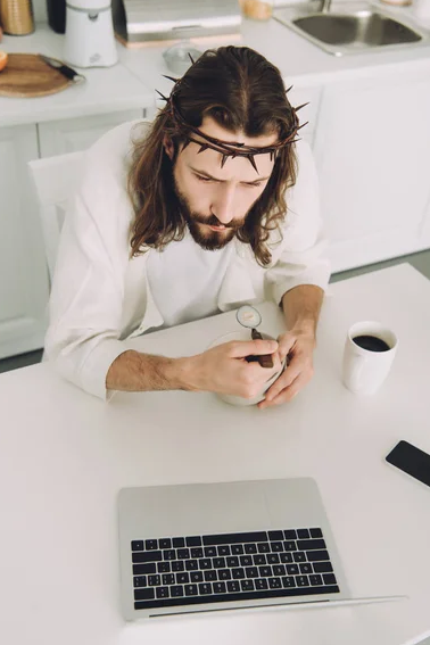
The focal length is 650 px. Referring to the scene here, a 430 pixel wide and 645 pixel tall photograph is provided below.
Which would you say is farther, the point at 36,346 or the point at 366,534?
the point at 36,346

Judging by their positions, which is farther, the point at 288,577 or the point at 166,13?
the point at 166,13

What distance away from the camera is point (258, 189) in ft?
4.04

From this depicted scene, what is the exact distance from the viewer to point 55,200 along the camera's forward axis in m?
1.31

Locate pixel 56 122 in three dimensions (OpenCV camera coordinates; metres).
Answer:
(-0.45, -0.56, 1.83)

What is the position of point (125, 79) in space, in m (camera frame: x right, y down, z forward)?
(-0.27, -0.72, 1.93)

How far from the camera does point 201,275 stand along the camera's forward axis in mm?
1464

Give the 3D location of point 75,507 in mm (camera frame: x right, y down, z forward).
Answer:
(-210, 279, 975)

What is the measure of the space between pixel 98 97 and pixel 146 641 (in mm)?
1461

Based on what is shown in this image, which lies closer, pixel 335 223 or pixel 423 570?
pixel 423 570

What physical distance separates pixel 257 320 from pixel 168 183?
32cm

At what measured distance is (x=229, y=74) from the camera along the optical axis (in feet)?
3.65

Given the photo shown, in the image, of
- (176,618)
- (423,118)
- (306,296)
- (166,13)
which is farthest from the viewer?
(423,118)

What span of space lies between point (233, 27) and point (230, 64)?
48.9 inches

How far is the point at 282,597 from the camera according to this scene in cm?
89

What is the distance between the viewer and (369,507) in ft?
3.34

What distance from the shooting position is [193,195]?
1.23 metres

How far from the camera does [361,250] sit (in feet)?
9.35

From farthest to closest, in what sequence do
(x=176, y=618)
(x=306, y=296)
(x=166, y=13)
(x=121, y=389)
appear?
(x=166, y=13)
(x=306, y=296)
(x=121, y=389)
(x=176, y=618)

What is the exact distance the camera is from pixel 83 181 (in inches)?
48.3

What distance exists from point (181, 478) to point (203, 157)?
554mm

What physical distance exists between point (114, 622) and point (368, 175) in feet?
6.98

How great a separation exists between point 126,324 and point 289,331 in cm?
41
